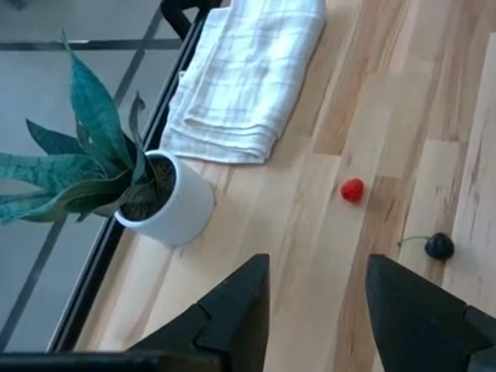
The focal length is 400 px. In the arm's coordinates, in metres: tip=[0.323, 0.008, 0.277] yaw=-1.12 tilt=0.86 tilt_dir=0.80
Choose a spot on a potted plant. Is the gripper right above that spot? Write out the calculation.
Potted plant: pixel (135, 188)
Spot straight below the gripper: (419, 357)
Offset right in the picture ≈ -0.243 m
Offset up in the picture ≈ 0.155 m
Picture right, in the arm's axes = (cos(yaw), sin(yaw)) = (cos(-1.12), sin(-1.12)) = (0.436, -0.900)
Picture up, in the arm's axes = (-sin(yaw), cos(yaw)) = (0.900, 0.436)
Move = offset right × picture right + offset up × picture up = -0.243 × (0.436, -0.900) + 0.155 × (0.900, 0.436) = (0.034, 0.286) m
New position = tip + move = (0.323, 0.008) + (0.034, 0.286) = (0.357, 0.294) m
Length of the move = √(0.034² + 0.286²) = 0.288 m
Lined up (within 0.02 m)? 0.288 ≥ 0.02, so no
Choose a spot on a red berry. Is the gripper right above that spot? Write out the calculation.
Red berry: pixel (352, 189)
Spot straight below the gripper: (419, 357)
Offset right in the picture ≈ -0.045 m
Offset up in the picture ≈ 0.166 m
Picture right, in the arm's axes = (cos(yaw), sin(yaw)) = (cos(-1.12), sin(-1.12)) = (0.436, -0.900)
Picture up, in the arm's axes = (-sin(yaw), cos(yaw)) = (0.900, 0.436)
Move = offset right × picture right + offset up × picture up = -0.045 × (0.436, -0.900) + 0.166 × (0.900, 0.436) = (0.130, 0.113) m
New position = tip + move = (0.323, 0.008) + (0.130, 0.113) = (0.453, 0.121) m
Length of the move = √(0.130² + 0.113²) = 0.172 m
Lined up (within 0.02 m)? 0.172 ≥ 0.02, so no
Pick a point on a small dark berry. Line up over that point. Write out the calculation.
Small dark berry: pixel (439, 246)
Spot straight below the gripper: (419, 357)
Offset right in the picture ≈ 0.032 m
Offset up in the picture ≈ 0.093 m
Picture right, in the arm's axes = (cos(yaw), sin(yaw)) = (cos(-1.12), sin(-1.12)) = (0.436, -0.900)
Picture up, in the arm's axes = (-sin(yaw), cos(yaw)) = (0.900, 0.436)
Move = offset right × picture right + offset up × picture up = 0.032 × (0.436, -0.900) + 0.093 × (0.900, 0.436) = (0.098, 0.012) m
New position = tip + move = (0.323, 0.008) + (0.098, 0.012) = (0.421, 0.020) m
Length of the move = √(0.098² + 0.012²) = 0.099 m
Lined up already (within 0.02 m)? 0.099 ≥ 0.02, so no
